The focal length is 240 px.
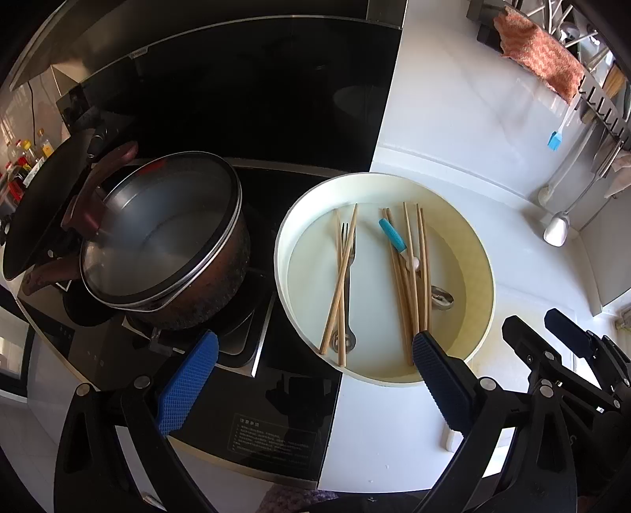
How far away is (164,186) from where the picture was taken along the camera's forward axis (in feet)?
0.824

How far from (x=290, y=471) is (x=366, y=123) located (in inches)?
19.81

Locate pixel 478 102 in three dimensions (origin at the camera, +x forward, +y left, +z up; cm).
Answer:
(29.5, -30.1, 29.9)

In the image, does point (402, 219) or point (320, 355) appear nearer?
point (320, 355)

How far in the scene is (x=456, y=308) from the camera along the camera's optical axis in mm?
298

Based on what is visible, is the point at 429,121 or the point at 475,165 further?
the point at 475,165

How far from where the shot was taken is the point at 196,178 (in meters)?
0.247

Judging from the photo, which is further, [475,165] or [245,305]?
[475,165]

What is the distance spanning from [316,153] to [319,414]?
409mm

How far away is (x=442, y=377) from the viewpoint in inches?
2.85

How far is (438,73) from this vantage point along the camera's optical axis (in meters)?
0.279

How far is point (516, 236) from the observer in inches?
15.98

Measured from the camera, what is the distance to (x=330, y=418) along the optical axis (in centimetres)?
24.7

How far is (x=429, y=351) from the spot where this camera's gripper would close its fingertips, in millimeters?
64

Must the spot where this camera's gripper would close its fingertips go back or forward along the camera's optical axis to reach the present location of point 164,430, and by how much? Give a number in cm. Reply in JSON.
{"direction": "back", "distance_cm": 7.9}

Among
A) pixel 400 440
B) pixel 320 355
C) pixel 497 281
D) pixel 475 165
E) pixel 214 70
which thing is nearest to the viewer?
pixel 320 355

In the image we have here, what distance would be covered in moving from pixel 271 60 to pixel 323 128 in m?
0.146

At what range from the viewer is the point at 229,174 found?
20.9 centimetres

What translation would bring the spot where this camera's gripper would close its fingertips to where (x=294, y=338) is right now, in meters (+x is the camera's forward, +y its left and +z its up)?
(0.163, 0.026, -0.059)

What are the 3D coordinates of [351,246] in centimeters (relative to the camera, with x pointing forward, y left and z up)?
(33.4, -5.0, 2.5)

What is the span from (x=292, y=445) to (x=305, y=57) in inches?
20.03

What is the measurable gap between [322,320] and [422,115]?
40.6cm

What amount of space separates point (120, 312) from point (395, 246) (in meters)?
0.431

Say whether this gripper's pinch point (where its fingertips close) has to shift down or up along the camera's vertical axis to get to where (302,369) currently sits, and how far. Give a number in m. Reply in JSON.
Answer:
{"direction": "down", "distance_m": 0.093}

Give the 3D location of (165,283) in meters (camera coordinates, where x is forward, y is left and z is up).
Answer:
(0.147, 0.106, -0.014)

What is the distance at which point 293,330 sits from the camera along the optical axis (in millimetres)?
298

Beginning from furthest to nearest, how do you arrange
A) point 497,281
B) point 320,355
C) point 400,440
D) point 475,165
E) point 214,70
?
point 475,165, point 497,281, point 214,70, point 400,440, point 320,355
